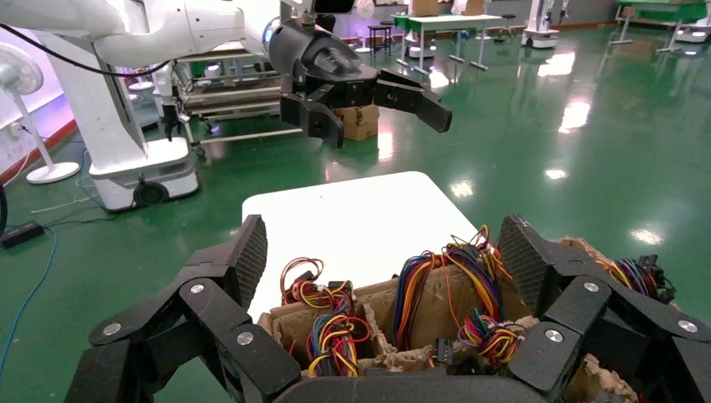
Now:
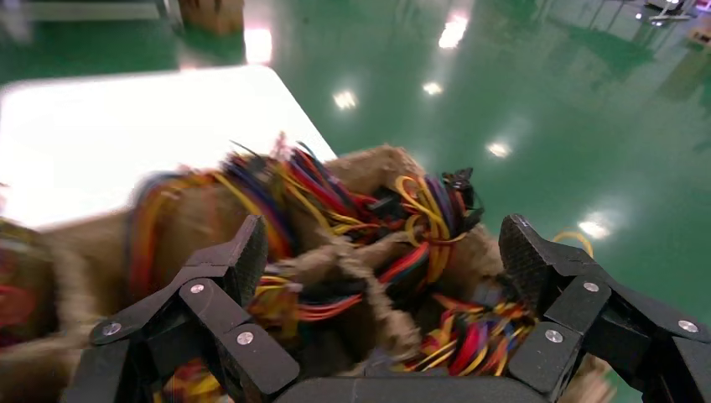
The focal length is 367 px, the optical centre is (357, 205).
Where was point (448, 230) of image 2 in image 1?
hidden
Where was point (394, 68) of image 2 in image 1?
[516, 157]
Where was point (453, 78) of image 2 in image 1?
[581, 162]
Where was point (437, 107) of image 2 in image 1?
[565, 192]
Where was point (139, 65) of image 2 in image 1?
[294, 171]
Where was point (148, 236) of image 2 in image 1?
[410, 300]
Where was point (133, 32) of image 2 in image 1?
[289, 145]
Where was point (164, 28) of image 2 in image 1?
[312, 140]
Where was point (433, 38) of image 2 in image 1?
[552, 126]
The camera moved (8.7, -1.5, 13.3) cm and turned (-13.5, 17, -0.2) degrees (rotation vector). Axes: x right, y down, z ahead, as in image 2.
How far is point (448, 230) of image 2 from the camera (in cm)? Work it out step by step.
In image 1: hidden, so can't triangulate
Depth by eye: about 29.4 cm
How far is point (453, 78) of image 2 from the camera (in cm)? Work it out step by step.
In image 1: (581, 162)
Lens distortion: small
With the camera's turn undone = (581, 162) rotated by (13.5, -17, 0.2) degrees = (459, 81)
Disparity in x = 459 - 453 = 6 px, too small to triangulate
Depth by eye: about 237.5 cm
